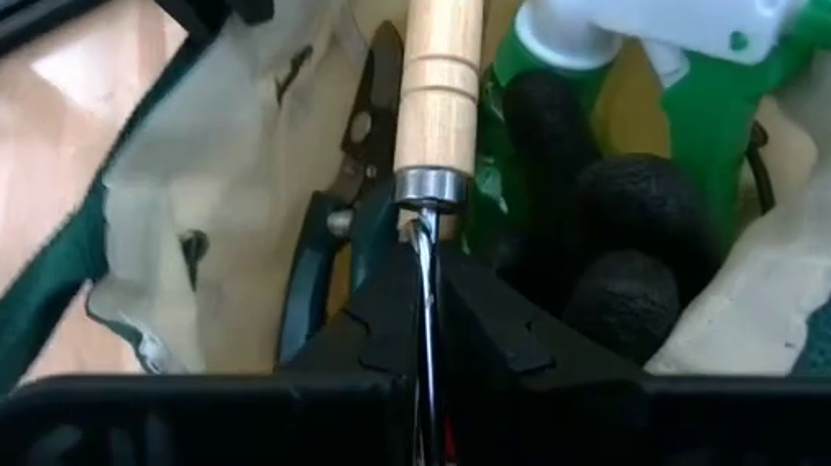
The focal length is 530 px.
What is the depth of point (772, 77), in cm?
9.9
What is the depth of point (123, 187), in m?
0.129
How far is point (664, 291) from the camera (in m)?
0.093
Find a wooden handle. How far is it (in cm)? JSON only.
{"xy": [442, 45], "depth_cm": 11.0}
